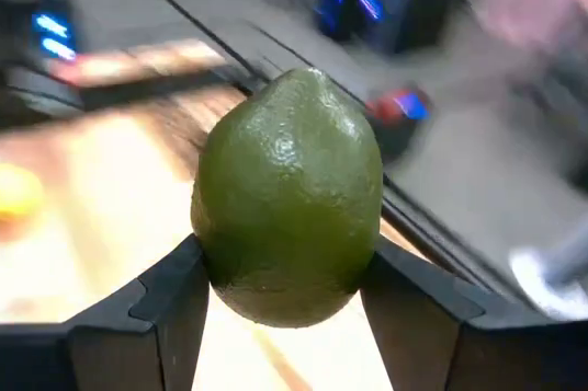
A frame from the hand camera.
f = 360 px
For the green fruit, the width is 4.4 centimetres.
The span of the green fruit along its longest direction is 6.2 centimetres.
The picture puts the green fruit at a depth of 7.4 centimetres.
